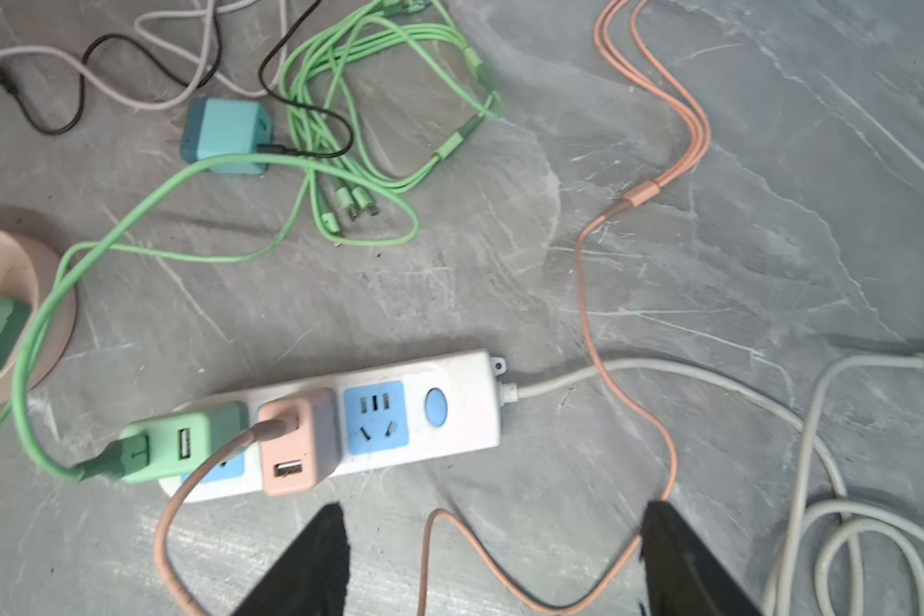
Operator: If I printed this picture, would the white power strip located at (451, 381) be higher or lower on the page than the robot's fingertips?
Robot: Higher.
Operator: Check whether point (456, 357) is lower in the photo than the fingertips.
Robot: No.
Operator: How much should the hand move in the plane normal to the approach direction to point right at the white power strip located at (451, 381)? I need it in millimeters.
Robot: 23 millimeters to the left, 105 millimeters down.
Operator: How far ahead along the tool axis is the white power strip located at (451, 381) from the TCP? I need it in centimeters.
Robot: Roughly 15.8 centimeters.
